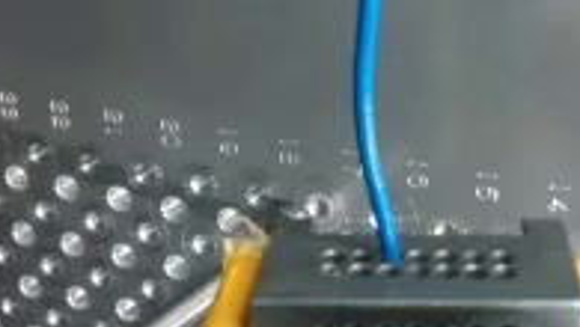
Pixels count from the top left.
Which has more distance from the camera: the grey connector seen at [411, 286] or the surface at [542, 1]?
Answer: The surface at [542, 1].
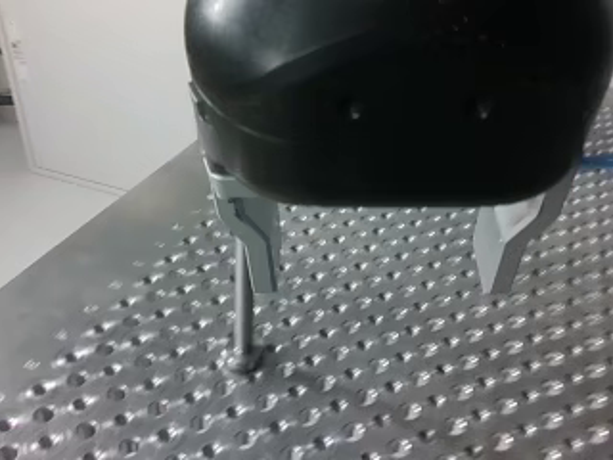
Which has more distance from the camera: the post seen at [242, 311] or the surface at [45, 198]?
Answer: The surface at [45, 198].
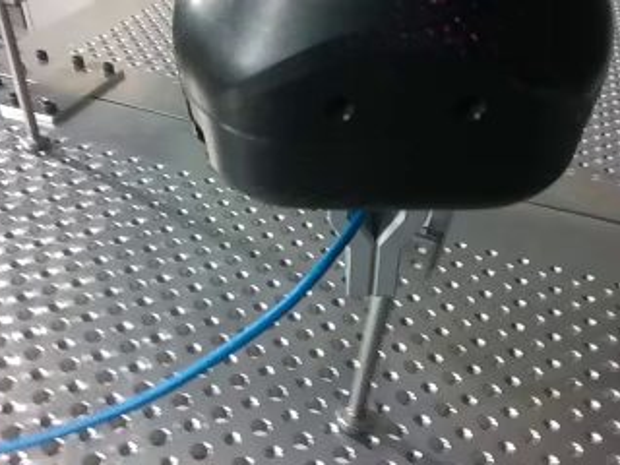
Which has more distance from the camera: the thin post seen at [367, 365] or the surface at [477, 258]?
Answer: The surface at [477, 258].
